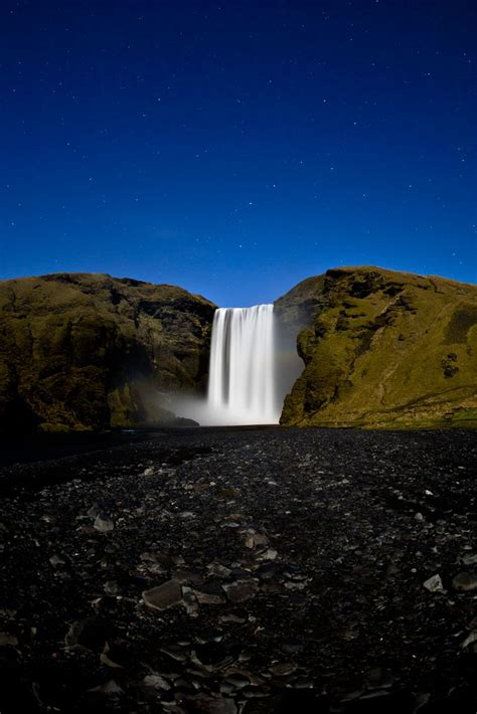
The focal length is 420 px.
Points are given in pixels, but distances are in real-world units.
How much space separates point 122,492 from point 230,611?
9640 millimetres

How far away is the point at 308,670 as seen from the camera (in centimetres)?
551

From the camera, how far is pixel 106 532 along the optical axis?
435 inches

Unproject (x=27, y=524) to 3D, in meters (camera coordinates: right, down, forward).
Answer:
(-5.67, 4.50, 11.33)

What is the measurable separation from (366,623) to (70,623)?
15.2 ft

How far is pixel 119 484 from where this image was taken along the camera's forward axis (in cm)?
1759

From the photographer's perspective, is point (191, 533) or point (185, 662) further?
point (191, 533)

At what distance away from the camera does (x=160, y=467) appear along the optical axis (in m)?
22.4

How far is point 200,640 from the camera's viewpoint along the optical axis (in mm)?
6273

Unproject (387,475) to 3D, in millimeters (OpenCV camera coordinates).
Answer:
(6528, 5165, 18406)

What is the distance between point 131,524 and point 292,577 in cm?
529

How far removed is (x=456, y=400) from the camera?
63.5 m

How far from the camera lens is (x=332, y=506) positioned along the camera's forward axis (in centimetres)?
1319

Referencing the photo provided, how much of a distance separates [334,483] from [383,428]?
4145 centimetres

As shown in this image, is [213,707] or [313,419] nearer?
[213,707]

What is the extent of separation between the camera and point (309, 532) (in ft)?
35.8

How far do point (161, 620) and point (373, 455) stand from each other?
20242mm

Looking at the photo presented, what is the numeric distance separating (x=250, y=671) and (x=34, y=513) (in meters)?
9.59

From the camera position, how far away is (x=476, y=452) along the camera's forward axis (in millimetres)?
26781

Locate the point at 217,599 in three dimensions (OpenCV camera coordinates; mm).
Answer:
(-365, 4297, 7449)

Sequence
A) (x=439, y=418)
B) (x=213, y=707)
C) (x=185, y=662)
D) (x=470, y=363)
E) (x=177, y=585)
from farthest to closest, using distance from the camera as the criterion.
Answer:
(x=470, y=363) → (x=439, y=418) → (x=177, y=585) → (x=185, y=662) → (x=213, y=707)

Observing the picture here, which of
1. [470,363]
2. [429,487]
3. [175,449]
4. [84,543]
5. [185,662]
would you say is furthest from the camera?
[470,363]

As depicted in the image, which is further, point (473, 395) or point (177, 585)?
point (473, 395)
